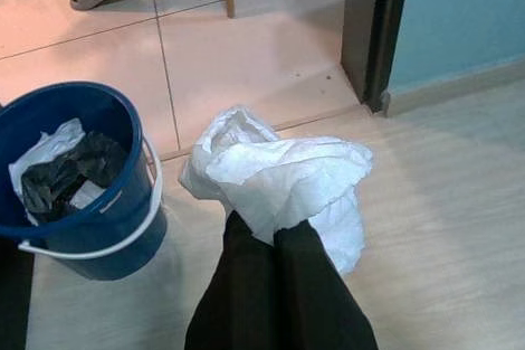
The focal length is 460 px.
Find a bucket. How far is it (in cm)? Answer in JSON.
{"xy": [112, 236], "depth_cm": 70.9}
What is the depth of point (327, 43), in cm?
113.3
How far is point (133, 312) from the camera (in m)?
0.824
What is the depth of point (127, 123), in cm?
75.8
